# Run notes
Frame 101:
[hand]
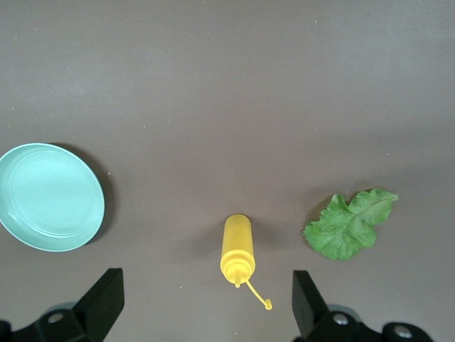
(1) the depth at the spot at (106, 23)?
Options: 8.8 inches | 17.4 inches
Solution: 17.4 inches
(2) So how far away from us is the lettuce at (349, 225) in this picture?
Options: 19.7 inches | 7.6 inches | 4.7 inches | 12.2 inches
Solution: 19.7 inches
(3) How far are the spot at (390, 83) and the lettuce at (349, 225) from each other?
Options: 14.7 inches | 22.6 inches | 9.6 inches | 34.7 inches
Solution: 9.6 inches
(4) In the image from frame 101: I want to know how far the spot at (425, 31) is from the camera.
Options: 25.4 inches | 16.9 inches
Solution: 16.9 inches
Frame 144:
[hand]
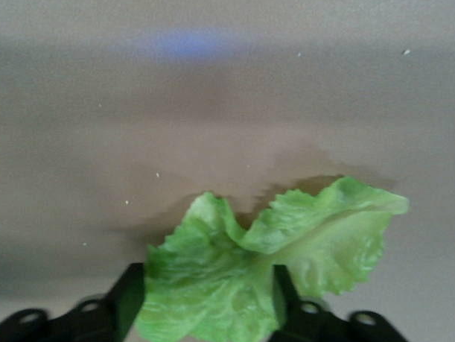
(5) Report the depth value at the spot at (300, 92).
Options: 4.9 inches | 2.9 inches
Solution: 4.9 inches
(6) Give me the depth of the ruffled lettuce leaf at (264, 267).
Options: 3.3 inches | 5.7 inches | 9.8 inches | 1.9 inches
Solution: 5.7 inches
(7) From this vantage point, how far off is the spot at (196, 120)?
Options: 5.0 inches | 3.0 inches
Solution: 5.0 inches
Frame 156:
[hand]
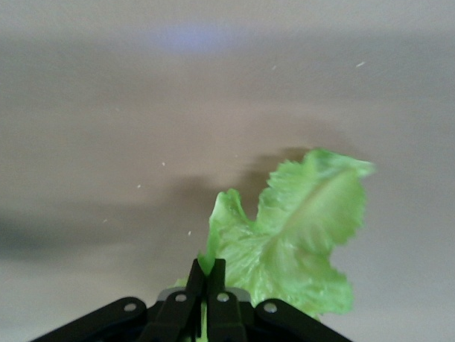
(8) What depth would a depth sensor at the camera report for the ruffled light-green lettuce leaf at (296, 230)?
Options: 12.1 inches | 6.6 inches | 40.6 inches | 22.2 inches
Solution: 6.6 inches
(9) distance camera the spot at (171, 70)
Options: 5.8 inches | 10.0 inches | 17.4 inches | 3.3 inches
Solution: 5.8 inches
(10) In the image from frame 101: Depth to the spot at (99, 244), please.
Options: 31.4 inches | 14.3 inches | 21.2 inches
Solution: 21.2 inches
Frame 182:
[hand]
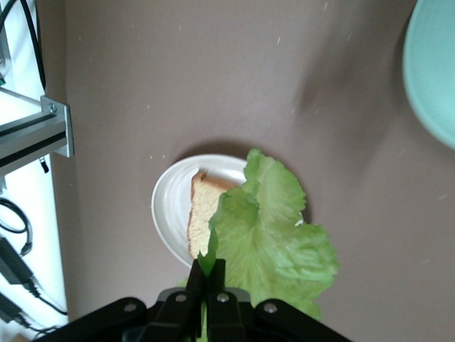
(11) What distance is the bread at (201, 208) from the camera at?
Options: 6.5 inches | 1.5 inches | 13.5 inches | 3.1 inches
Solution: 13.5 inches
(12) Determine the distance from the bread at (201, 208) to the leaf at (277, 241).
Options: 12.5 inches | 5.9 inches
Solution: 5.9 inches
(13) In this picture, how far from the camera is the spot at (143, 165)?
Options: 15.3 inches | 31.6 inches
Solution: 15.3 inches
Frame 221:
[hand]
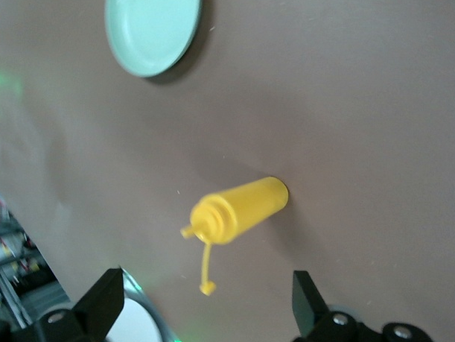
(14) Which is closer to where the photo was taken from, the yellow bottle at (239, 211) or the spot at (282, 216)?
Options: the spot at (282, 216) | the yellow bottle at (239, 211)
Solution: the yellow bottle at (239, 211)
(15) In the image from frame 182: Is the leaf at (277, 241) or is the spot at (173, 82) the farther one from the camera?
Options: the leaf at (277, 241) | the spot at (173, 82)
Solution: the spot at (173, 82)
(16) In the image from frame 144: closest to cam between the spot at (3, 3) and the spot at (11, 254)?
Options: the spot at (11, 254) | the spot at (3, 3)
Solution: the spot at (3, 3)
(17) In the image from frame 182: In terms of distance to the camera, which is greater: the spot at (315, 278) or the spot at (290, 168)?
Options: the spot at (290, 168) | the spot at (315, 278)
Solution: the spot at (290, 168)
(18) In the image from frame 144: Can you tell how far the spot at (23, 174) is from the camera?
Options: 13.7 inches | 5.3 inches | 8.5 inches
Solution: 5.3 inches
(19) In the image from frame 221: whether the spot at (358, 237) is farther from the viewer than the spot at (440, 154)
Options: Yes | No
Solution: Yes
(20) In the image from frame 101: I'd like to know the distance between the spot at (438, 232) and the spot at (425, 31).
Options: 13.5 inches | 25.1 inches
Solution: 13.5 inches
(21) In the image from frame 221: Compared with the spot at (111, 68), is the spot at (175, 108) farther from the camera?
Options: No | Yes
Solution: No
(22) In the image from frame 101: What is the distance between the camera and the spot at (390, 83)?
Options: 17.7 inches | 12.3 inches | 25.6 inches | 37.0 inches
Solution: 17.7 inches
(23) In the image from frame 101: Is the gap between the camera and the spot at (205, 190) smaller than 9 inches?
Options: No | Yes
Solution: No
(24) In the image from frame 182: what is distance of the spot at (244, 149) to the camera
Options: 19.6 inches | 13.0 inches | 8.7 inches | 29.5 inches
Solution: 13.0 inches
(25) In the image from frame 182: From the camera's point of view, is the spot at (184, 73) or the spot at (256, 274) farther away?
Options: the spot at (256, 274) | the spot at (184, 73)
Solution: the spot at (184, 73)
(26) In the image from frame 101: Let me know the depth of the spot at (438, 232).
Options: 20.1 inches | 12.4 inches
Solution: 20.1 inches
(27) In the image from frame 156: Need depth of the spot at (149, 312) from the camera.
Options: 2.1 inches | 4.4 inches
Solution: 4.4 inches
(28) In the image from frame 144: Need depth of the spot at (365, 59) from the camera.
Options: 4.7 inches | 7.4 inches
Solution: 4.7 inches
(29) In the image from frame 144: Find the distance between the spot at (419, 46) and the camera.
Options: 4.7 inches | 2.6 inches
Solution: 4.7 inches
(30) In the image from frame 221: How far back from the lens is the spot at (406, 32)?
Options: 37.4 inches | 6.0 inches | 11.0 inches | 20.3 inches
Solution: 11.0 inches
